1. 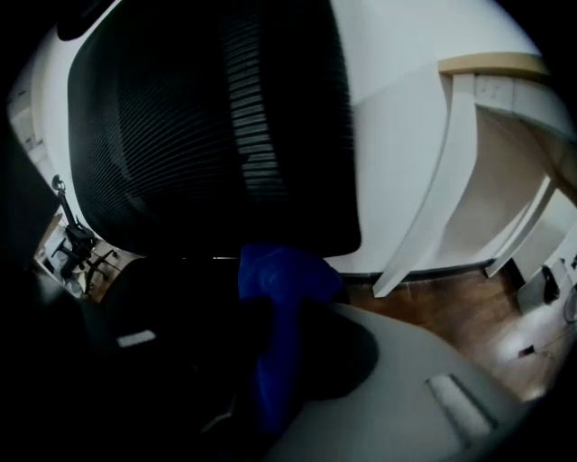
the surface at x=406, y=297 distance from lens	37 centimeters
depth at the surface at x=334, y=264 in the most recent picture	39 centimeters
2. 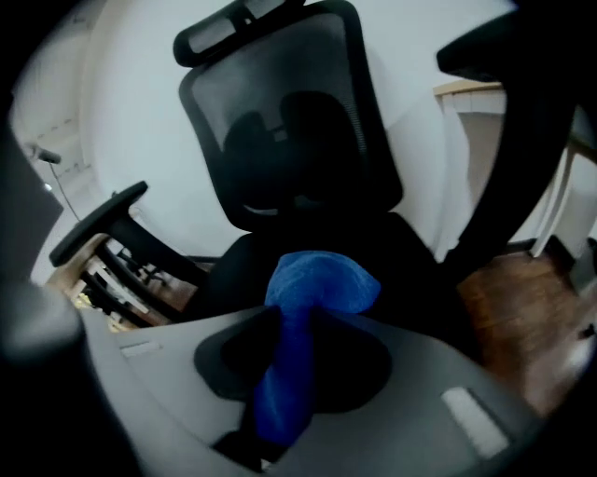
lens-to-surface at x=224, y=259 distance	35 centimeters
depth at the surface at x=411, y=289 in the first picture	38 centimeters
